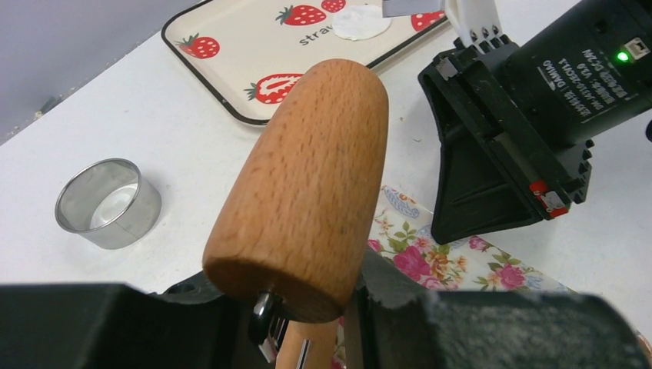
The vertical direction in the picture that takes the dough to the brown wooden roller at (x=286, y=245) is down.
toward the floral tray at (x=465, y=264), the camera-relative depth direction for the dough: closer
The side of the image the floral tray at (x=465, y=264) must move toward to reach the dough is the left.
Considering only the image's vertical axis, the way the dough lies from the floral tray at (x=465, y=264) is up.
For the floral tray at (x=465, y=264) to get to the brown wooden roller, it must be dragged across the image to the left.
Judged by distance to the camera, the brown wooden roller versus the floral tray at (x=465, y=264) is closer.
